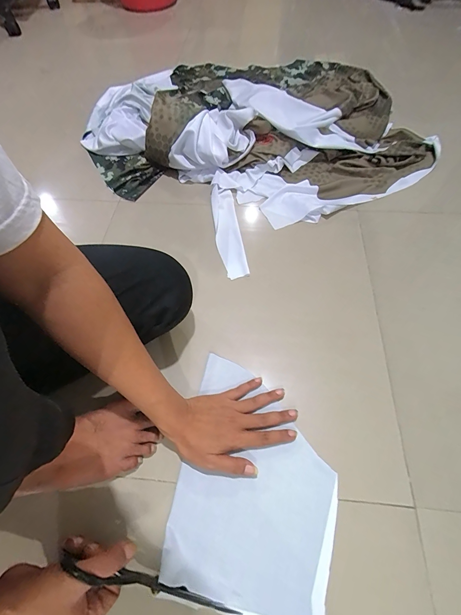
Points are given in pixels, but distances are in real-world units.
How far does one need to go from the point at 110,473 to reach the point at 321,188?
749 mm

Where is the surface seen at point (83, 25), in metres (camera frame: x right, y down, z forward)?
(-0.757, -1.451, 1.494)

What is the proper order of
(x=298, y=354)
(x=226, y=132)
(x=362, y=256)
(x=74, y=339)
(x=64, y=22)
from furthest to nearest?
(x=64, y=22), (x=226, y=132), (x=362, y=256), (x=298, y=354), (x=74, y=339)

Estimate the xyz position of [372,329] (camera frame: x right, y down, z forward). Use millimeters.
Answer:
(251, 39, 514)

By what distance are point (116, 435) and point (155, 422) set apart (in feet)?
0.252

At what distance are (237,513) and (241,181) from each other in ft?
2.329

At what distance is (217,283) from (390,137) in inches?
24.02

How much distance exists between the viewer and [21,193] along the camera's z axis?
0.259 meters

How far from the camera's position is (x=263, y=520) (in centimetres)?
39.7

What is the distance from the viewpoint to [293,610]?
349mm

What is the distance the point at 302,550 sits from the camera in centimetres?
37.7

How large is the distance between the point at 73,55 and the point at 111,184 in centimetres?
132.8

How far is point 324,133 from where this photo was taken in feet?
2.529

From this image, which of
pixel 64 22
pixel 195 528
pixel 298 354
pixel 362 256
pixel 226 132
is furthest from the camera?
pixel 64 22

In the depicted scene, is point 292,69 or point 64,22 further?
point 64,22

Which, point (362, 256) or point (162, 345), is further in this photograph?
point (362, 256)

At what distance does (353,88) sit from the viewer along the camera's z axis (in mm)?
917

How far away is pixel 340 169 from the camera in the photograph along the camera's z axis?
29.44 inches

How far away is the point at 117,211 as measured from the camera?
73.3 cm

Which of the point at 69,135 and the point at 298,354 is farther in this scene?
the point at 69,135

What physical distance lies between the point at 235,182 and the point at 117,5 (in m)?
1.467

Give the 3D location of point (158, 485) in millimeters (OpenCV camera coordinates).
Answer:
(-105, 260, 423)

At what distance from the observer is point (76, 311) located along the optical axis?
0.316 m
